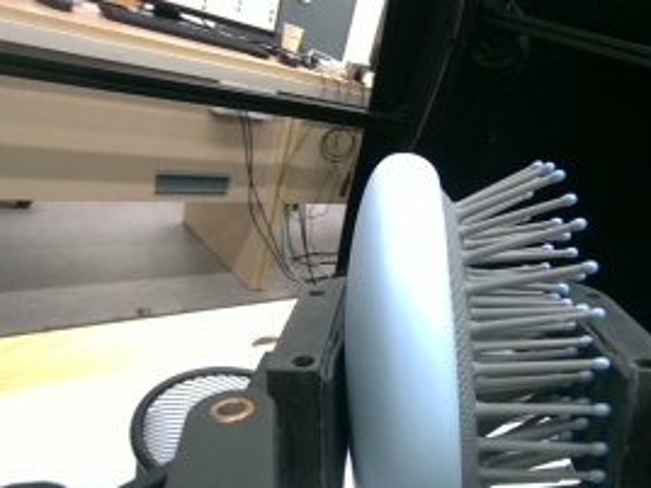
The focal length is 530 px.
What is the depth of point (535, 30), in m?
1.27
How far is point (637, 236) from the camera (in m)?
1.22
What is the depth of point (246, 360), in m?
0.47
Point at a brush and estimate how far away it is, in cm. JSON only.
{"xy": [438, 287], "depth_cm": 7.8}
